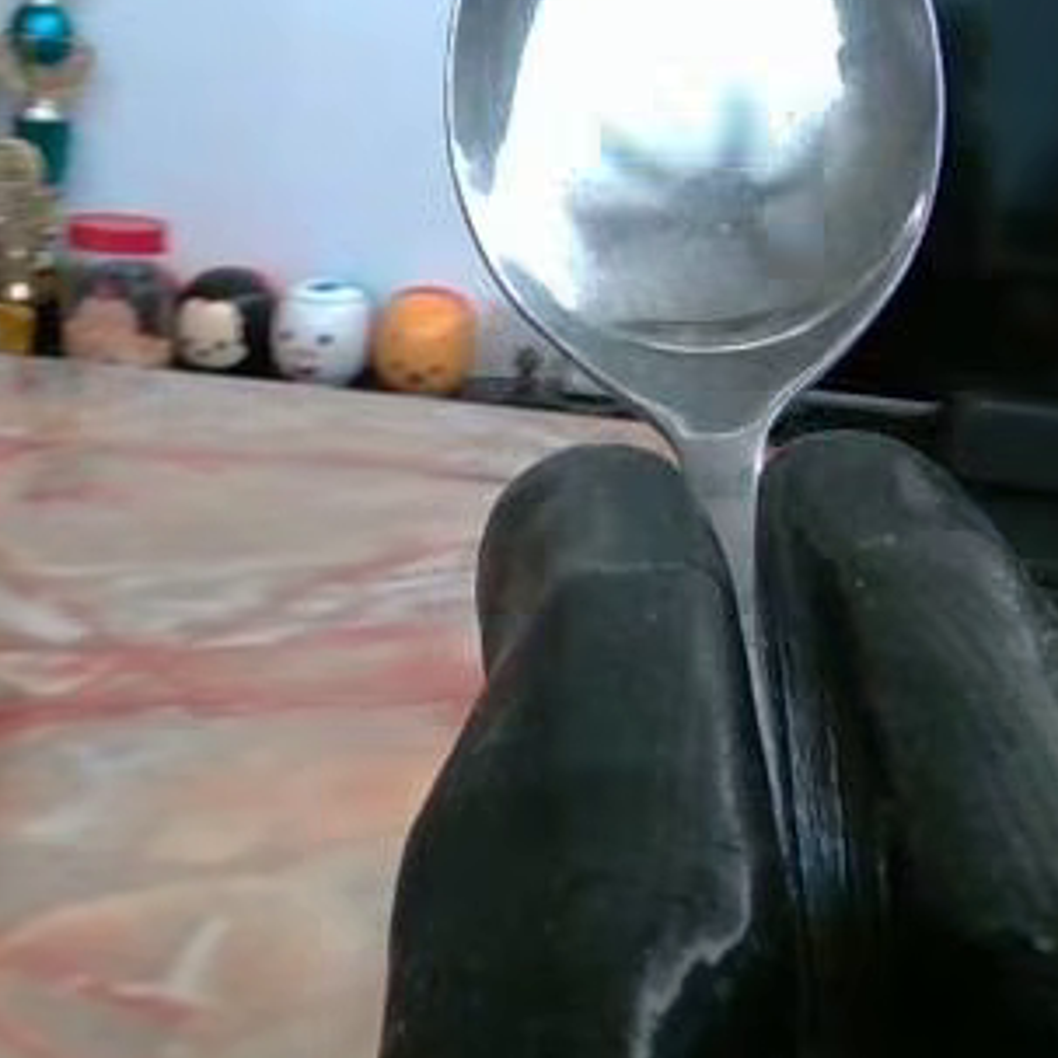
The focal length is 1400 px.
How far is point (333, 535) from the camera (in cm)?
59.9
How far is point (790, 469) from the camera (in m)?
0.096
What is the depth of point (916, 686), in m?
0.067
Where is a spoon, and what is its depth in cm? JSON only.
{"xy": [696, 43], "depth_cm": 10.9}
